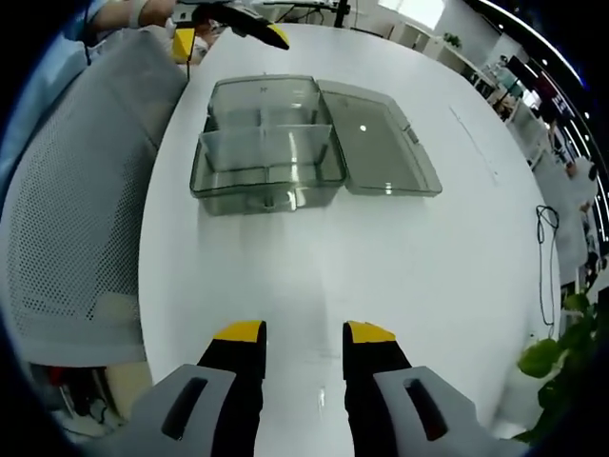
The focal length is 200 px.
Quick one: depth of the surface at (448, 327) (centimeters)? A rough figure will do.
16
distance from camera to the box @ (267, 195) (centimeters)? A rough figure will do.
14
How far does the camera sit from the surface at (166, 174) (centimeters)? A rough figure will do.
18
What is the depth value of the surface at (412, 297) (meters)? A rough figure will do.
0.17
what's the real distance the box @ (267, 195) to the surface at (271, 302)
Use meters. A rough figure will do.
0.08
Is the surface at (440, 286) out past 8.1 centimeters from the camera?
Yes
